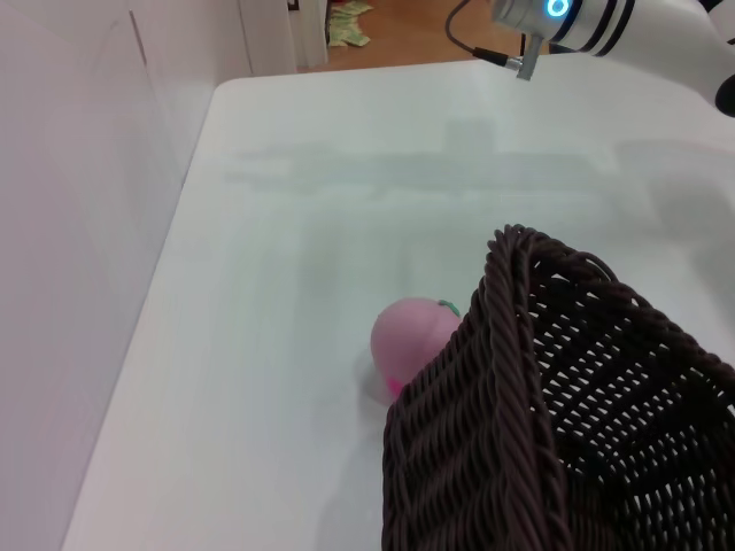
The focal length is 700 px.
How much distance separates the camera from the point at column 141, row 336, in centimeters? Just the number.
50.3
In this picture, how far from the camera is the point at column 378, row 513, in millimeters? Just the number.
387
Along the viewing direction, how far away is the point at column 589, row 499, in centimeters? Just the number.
38.0
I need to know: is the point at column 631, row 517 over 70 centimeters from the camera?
No.
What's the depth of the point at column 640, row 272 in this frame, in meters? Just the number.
0.514
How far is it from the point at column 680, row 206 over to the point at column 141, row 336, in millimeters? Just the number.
431
